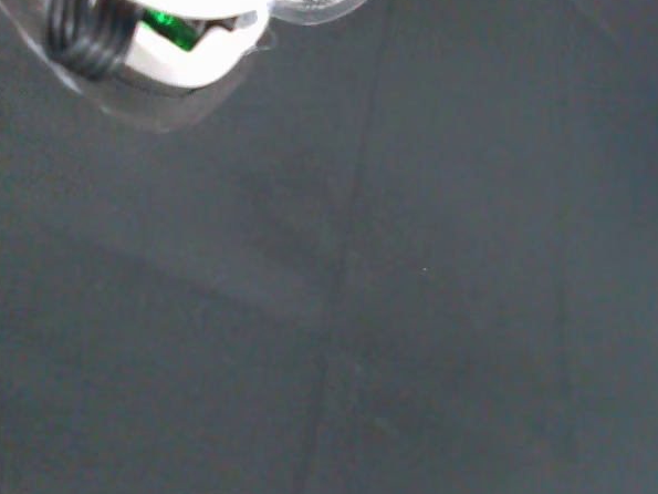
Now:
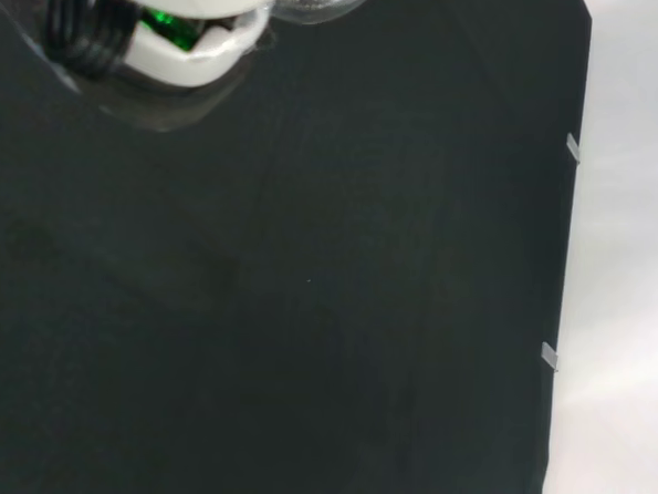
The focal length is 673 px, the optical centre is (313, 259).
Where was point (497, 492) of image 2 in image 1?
out of view
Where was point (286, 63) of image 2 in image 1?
[360, 52]
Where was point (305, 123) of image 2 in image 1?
[391, 108]
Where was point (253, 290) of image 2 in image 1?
[366, 289]
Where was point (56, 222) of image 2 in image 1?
[156, 251]
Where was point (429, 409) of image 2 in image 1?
[588, 388]
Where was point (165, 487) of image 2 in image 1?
out of view
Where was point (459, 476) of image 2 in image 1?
[637, 458]
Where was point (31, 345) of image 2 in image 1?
[151, 375]
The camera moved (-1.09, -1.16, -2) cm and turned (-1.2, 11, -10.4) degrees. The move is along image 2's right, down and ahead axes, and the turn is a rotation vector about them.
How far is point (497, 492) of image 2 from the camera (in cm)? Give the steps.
Match in image 1: out of view, so can't triangulate
Depth ≈ 64.7 cm
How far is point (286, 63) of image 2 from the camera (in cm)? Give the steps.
Match in image 1: (360, 52)
Lens distortion: small
Without the rotation = (360, 52) rotated by (1.2, -11, 10.4) degrees = (269, 37)
Parallax in y = 37 - 63 = -26 px
Pixels from centre = 37 - 259 = -222 px
Depth = (focal length * move down - pixels from centre * move ahead) / parallax = (673 * (-1.16) - (-222) * (-2)) / (-26) = (-780.68 - 444) / (-26) = -1224.68 / (-26) = 47.1 cm
